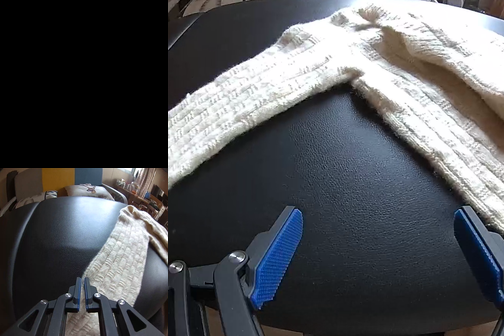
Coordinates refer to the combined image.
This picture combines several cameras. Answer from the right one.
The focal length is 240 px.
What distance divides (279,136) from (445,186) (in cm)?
15.9

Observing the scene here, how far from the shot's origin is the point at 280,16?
35.3cm

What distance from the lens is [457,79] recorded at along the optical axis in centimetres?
22.1

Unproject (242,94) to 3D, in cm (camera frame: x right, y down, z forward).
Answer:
(-10.5, -7.7, 23.5)

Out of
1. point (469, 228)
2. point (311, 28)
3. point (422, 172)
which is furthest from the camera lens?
point (311, 28)

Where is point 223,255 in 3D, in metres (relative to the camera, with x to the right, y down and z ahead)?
(-0.096, 0.074, 0.170)

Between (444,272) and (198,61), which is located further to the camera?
(198,61)

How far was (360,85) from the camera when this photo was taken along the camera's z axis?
238 mm

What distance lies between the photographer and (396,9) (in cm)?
27.0

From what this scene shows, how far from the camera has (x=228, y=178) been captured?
0.204 m

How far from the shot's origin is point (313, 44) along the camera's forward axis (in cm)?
27.2

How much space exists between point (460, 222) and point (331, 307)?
0.361 ft

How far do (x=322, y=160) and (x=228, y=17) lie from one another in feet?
1.378

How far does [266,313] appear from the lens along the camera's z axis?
14.9cm

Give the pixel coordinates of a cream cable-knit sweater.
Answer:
(476, 90)

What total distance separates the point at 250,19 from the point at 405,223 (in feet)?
1.428

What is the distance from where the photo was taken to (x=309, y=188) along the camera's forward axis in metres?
0.194

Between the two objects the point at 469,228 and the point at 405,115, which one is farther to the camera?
the point at 405,115
